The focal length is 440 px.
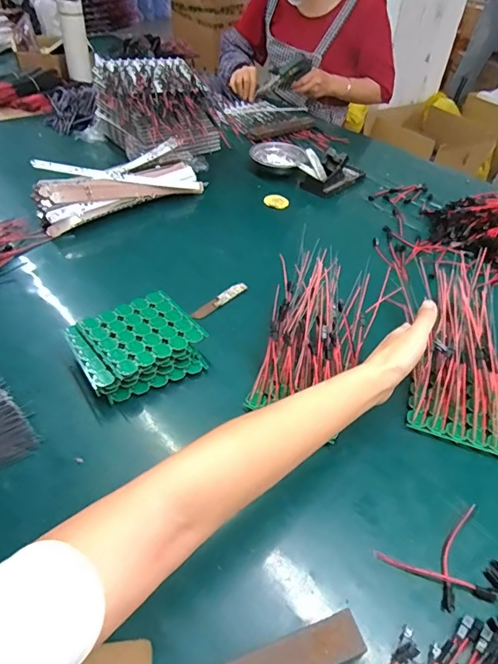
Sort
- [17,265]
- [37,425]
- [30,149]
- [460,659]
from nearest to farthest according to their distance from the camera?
[460,659], [37,425], [17,265], [30,149]

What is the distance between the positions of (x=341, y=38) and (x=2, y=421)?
54.47 inches

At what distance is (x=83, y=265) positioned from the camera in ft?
2.464

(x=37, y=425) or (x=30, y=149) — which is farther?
(x=30, y=149)

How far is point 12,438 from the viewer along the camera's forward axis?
18.34 inches

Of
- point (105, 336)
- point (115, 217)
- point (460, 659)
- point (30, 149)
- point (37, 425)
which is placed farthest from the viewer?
point (30, 149)

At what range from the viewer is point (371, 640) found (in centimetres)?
35.6

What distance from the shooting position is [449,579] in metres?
0.388

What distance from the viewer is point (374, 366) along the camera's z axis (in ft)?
1.390

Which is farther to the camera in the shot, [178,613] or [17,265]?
[17,265]

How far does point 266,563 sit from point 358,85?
54.17 inches

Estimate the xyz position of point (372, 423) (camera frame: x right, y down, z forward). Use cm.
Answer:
(13.9, 10.3, 50.2)

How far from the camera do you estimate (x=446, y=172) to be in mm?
1012

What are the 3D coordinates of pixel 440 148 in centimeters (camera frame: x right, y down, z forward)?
(100.2, -96.0, 226.8)

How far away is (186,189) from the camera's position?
868 mm

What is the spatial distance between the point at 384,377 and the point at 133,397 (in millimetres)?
278

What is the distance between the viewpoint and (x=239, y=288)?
0.666 metres

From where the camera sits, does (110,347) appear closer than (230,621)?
No

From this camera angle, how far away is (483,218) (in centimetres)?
78.0

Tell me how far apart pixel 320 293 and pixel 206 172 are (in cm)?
55.6

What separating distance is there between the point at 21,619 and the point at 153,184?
2.462ft

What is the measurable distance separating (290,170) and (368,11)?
72.1 centimetres

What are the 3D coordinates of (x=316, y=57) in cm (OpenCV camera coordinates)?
(20.3, -82.5, 130.0)
